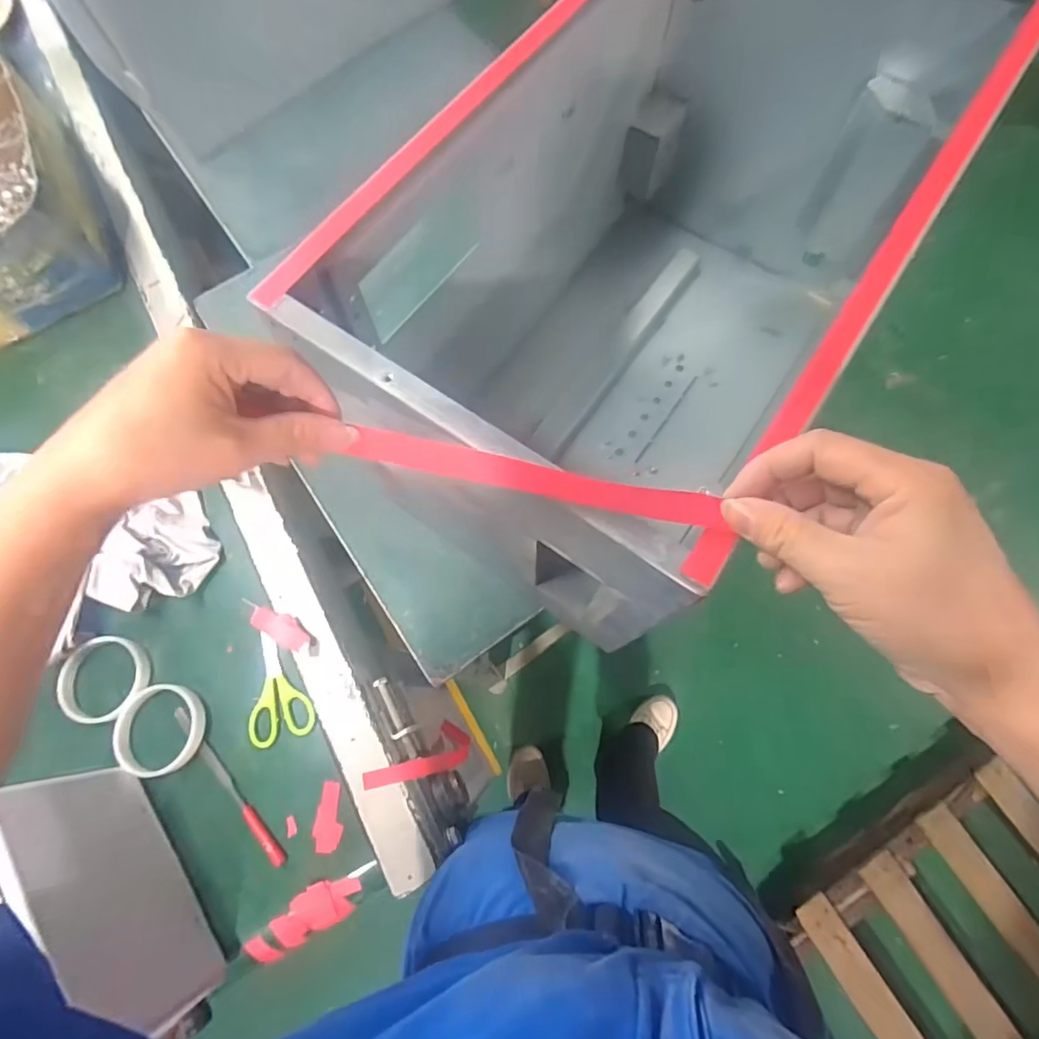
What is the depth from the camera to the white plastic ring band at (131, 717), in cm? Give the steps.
Opposite edges: (158, 683), (158, 778)
Physical size across the view ≈ 9.3 cm
Apparent size = 778 − 683 = 95 px
Focal length ≈ 530 px
Depth = focal length × physical size / apparent size = 530 × 9.3 / 95 = 51.9 cm
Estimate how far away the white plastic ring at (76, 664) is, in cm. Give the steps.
Opposite edges: (56, 680), (151, 680)
Physical size across the view ≈ 9.6 cm
Apparent size = 151 − 56 = 95 px
Depth = focal length × physical size / apparent size = 530 × 9.6 / 95 = 53.6 cm
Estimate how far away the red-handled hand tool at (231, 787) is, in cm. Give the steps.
Opposite edges: (179, 710), (282, 865)
Physical size across the view ≈ 17.7 cm
Apparent size = √((282 − 179)² + (865 − 710)²) = 186 px
Depth = focal length × physical size / apparent size = 530 × 17.7 / 186 = 50.4 cm
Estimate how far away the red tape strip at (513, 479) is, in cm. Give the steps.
Opposite edges: (356, 443), (721, 515)
Physical size across the view ≈ 17.5 cm
Apparent size = √((721 − 356)² + (515 − 443)²) = 372 px
Depth = focal length × physical size / apparent size = 530 × 17.5 / 372 = 24.9 cm
